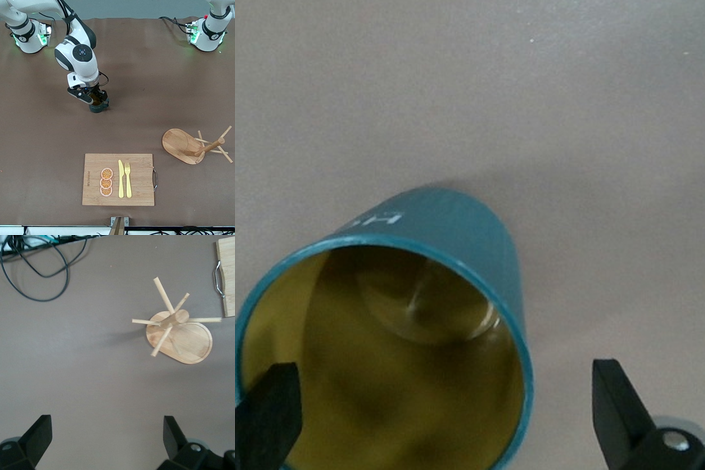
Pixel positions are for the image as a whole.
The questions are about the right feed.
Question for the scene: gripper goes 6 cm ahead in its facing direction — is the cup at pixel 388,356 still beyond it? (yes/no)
No.
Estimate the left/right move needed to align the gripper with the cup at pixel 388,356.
1.0 in to the left.
